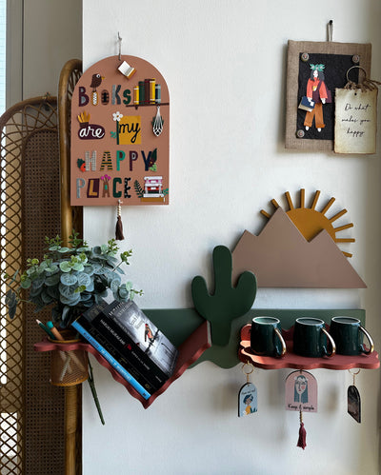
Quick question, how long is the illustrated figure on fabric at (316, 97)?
0.5 feet
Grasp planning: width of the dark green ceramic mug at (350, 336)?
0.4 feet
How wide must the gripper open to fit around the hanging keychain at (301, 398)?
0.2 feet
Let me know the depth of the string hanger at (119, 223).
4.6 feet
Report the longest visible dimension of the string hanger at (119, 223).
0.3 feet
